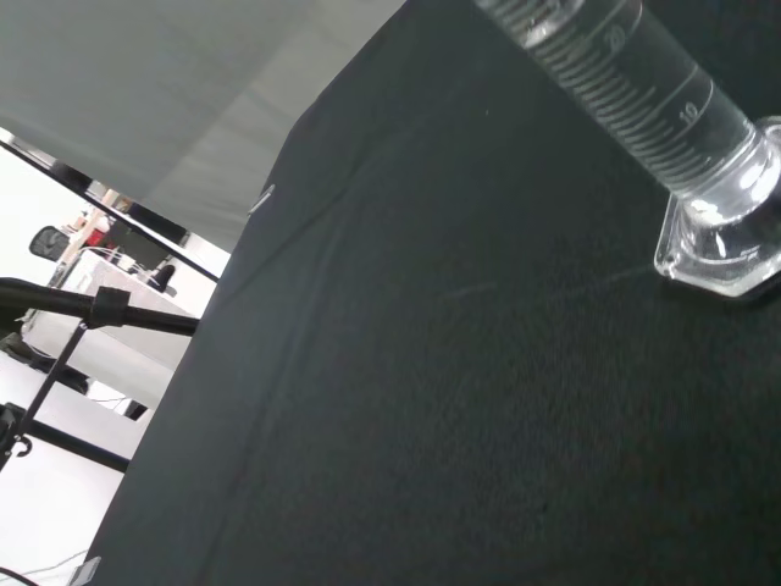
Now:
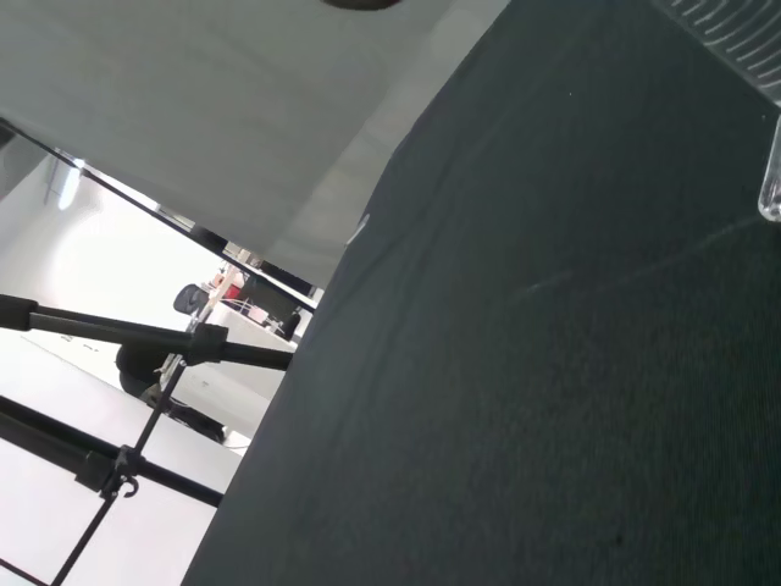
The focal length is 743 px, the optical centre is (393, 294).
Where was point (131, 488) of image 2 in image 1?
[24, 448]
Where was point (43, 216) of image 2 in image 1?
out of view
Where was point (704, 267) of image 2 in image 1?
[609, 300]
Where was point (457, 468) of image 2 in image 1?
[398, 444]
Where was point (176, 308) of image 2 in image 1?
[32, 251]
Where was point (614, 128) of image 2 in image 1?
[530, 158]
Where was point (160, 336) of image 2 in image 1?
[58, 297]
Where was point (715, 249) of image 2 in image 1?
[618, 286]
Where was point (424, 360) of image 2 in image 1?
[355, 345]
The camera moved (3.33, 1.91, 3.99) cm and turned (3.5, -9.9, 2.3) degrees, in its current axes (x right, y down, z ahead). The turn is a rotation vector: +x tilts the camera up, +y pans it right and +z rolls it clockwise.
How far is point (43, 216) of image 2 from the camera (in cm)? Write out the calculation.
In image 1: out of view, so can't triangulate
Estimated depth ≈ 655.9 cm
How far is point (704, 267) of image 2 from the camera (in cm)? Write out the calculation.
In image 1: (609, 300)
Lens distortion: small
Corrected for the turn = (609, 300) rotated by (-3.5, 9.9, -2.3) degrees = (759, 336)
Shift in y = 336 − 267 = 69 px
Pixels from centre = 336 − 294 = 42 px
Depth = (focal length × move down − pixels from centre × move ahead) / shift = (743 × 1.91 − 42 × 3.99) / 69 = (1419.13 − 167.58) / 69 = 1251.55 / 69 = 18.1 cm
